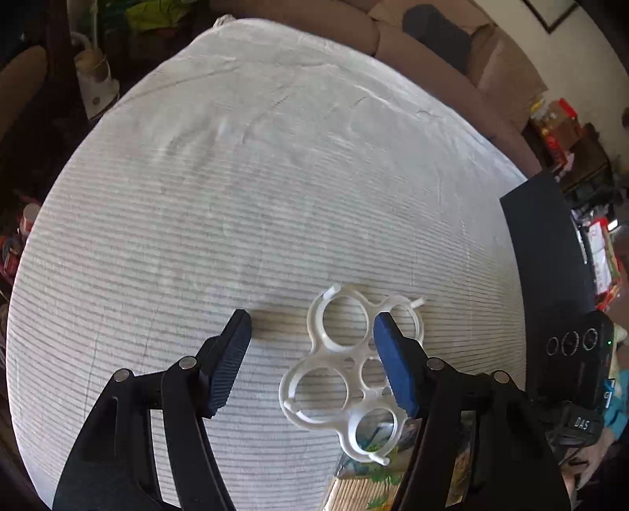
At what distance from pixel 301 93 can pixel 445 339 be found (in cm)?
26.0

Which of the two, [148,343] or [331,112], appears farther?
[331,112]

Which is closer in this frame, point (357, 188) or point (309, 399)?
point (309, 399)

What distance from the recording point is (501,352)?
0.195m

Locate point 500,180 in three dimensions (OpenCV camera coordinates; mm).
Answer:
(370, -143, 357)

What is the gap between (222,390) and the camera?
0.075 meters

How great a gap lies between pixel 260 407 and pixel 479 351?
200 mm

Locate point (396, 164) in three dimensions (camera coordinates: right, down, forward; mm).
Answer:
(82, -87, 217)

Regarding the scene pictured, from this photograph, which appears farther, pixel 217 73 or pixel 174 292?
pixel 217 73

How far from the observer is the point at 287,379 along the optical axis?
4.61 inches

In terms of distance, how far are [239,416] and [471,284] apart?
0.753ft

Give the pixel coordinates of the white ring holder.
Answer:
(346,365)

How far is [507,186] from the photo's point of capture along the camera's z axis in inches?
14.50

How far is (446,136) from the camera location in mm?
302

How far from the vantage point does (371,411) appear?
0.124 meters

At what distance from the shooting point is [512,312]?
22.9 centimetres

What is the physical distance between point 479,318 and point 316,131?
9.28 inches

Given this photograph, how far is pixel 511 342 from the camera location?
210 millimetres
